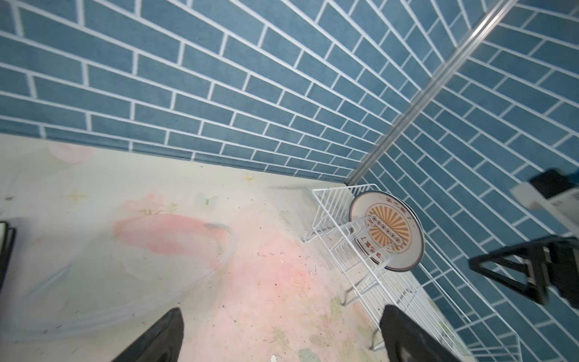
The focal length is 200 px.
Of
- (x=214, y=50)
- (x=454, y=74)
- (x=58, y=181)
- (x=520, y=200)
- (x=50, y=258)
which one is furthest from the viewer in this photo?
(x=454, y=74)

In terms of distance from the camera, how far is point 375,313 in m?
0.447

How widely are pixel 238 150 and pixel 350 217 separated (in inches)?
13.96

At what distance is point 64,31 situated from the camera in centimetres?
28.3

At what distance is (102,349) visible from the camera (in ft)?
0.715

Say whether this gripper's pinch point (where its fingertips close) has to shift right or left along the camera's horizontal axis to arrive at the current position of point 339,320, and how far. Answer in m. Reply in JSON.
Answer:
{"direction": "right", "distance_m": 0.111}

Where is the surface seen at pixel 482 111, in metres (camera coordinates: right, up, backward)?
(0.562, 0.226, -0.568)

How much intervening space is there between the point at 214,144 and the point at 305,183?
0.994ft

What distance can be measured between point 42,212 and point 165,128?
23.2 centimetres

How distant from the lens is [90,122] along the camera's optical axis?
14.52 inches

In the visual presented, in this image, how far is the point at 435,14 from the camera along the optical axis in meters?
0.492

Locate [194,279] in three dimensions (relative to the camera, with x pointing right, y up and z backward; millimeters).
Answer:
(-132, -116, -309)

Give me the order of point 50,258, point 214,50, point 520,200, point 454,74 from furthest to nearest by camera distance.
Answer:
point 454,74
point 520,200
point 214,50
point 50,258

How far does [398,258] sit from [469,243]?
0.269 meters

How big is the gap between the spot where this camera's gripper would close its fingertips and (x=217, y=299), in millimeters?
251

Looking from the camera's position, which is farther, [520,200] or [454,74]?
[454,74]

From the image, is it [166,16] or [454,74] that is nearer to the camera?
[166,16]

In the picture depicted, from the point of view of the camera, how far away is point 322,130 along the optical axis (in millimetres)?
615

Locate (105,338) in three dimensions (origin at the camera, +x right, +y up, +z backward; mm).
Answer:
(-197, -145, -225)

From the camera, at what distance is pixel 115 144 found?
410mm

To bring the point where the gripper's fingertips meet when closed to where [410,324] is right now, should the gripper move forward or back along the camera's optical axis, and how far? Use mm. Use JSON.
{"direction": "back", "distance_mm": 17}

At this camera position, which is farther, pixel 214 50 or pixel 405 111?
pixel 405 111

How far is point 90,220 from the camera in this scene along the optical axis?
0.295 meters

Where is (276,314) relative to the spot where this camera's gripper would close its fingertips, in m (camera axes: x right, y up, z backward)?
(-0.008, -0.129, -0.243)

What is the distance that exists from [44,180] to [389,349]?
1.501 feet

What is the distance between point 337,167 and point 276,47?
48.1 centimetres

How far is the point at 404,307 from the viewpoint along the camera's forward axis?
1.654 feet
